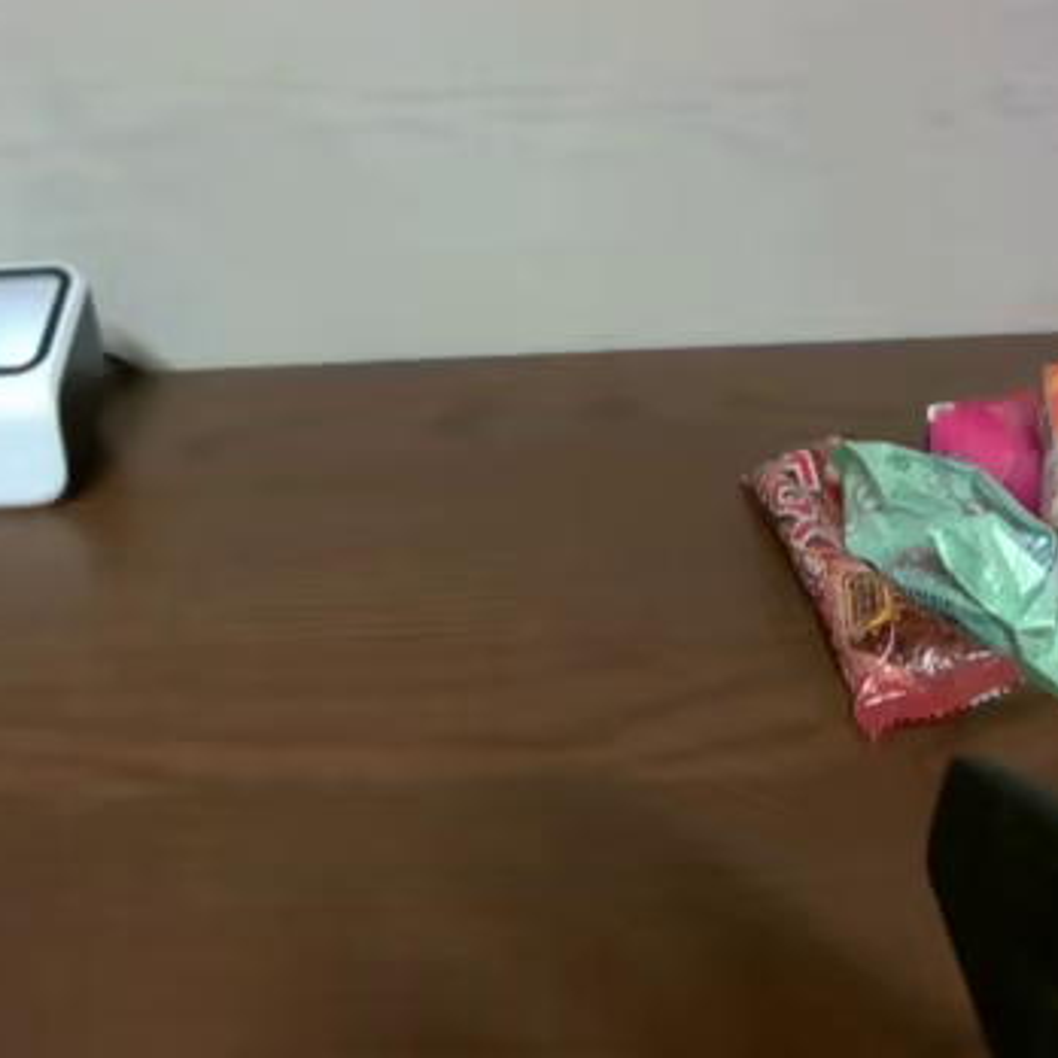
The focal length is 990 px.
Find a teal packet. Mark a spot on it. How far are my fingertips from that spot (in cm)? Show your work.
Where the fingertips would meet: pixel (408, 869), depth ≈ 9.5 cm
Teal packet: pixel (943, 530), depth ≈ 34.6 cm
Ahead = object depth − fingertip depth = 34.6 − 9.5 = 25.1 cm
Right of the fingertips ≈ 18.8 cm
Down from the fingertips ≈ -2.6 cm
Straight-line distance = √(ahead² + right² + down²) = √(25.1² + 18.8² + (-2.6)²) = 31.5 cm
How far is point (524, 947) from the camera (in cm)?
26.8
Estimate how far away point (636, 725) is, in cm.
33.8
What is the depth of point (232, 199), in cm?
57.1
